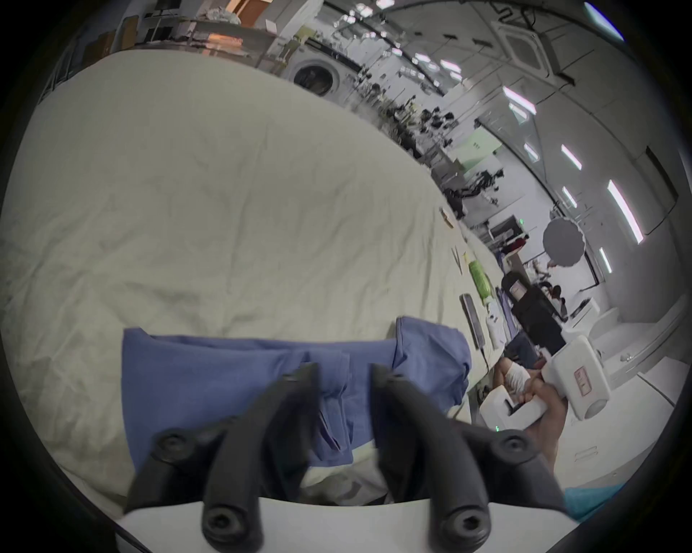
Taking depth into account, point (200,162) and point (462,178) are 5.66 meters apart.
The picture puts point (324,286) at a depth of 0.25 meters.
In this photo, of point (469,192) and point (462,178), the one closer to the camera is point (469,192).
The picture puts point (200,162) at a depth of 0.20 meters.
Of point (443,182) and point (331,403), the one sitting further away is point (443,182).
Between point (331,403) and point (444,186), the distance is 5.89 meters.
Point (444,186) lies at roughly 4.77 meters from the camera.
